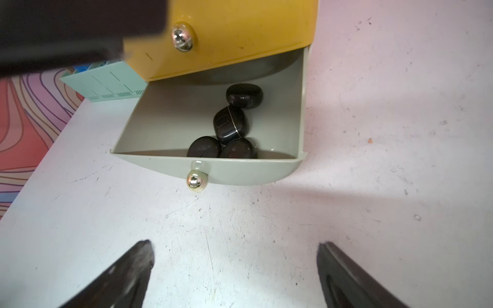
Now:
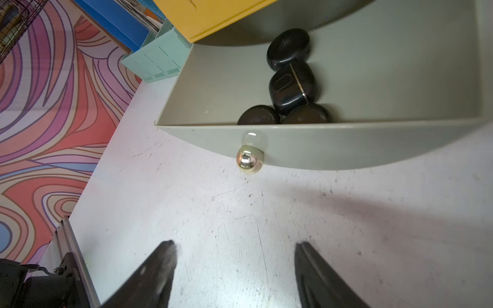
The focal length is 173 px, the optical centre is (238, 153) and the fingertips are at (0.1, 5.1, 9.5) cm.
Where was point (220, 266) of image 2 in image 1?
[174, 275]
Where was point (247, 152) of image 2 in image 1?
[195, 175]
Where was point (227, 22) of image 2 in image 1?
[181, 73]
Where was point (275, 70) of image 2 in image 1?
[218, 108]
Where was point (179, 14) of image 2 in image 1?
[137, 62]
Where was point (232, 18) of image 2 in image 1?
[185, 71]
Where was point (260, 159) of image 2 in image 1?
[205, 179]
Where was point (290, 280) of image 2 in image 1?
[230, 272]
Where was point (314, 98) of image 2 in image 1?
[244, 134]
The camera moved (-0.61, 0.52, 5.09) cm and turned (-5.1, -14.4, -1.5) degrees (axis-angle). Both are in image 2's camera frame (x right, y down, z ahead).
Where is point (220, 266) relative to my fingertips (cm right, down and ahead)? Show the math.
Same point in image 1: (174, 275)
Lens distortion: small
Corrected for the turn = (174, 275) rotated by (5.1, 14.4, 1.5) degrees = (220, 246)
Disparity in y = 246 - 266 = -20 px
Pixels from centre = 246 - 153 = 93 px
Depth = (focal length * move down - pixels from centre * move ahead) / disparity = (173 * 0.52 - 93 * 5.09) / (-20) = (89.96 - 473.37) / (-20) = -383.41 / (-20) = 19.2 cm
Right of the camera ~ -1.9 cm
Down from the camera ~ 11.7 cm
Offset = (right, down, depth) - fingertips = (-1.9, 11.7, 19.2) - (0.1, 5.1, 9.5) = (-2.0, 6.6, 9.7) cm
Would the fingertips close on that exact spot? no
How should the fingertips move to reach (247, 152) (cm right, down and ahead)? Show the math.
Same point in image 1: (195, 175)
Lens distortion: small
Corrected for the turn = (195, 175) rotated by (5.1, 14.4, 1.5) degrees = (239, 158)
Disparity in x = 239 - 247 = -8 px, too small to triangulate
Estimated depth ~ 13.5 cm
Right of the camera = (x - centre x) * depth / focal length = (247 - 238) * 13.5 / 173 = 0.7 cm
Down from the camera = (y - centre y) * depth / focal length = (152 - 153) * 13.5 / 173 = -0.1 cm
Offset = (right, down, depth) - fingertips = (0.7, -0.1, 13.5) - (0.1, 5.1, 9.5) = (0.6, -5.2, 4.0) cm
Would the fingertips close on that exact spot? no
